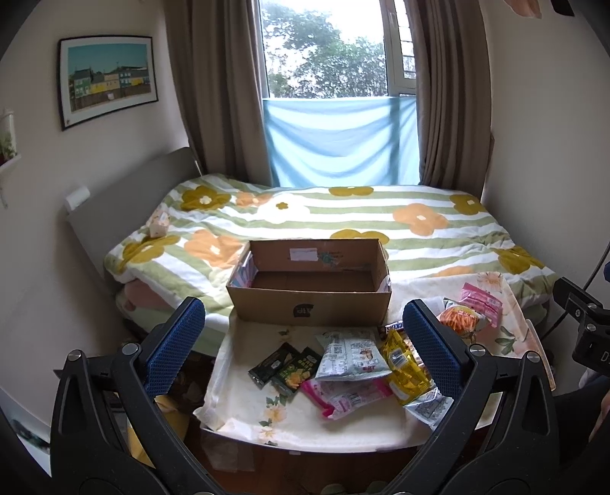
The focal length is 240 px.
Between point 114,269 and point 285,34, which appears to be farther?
point 285,34

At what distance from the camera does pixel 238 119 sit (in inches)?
56.26

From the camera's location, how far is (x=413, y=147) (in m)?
1.510

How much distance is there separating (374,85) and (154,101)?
4.959ft

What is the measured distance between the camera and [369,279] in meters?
0.550

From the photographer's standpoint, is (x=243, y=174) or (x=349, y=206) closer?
(x=349, y=206)

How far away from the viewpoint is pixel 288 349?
16.42 inches

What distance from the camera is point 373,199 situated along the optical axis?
128.2 centimetres

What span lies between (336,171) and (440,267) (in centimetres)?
112.1

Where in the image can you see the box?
(309,289)

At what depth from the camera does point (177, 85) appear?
120.9cm

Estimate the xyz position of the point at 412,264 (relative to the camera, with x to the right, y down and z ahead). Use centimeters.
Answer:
(41.9, 12.1, 83.8)

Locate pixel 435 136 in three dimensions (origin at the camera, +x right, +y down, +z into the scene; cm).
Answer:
(85.3, -63.2, 126.5)

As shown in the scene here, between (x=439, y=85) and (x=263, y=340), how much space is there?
1592mm

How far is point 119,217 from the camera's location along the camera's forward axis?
3.001ft

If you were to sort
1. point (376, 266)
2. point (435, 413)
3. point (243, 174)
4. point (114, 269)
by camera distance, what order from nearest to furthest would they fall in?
point (435, 413), point (376, 266), point (114, 269), point (243, 174)

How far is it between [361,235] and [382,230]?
105 millimetres

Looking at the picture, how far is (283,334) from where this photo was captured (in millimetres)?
453
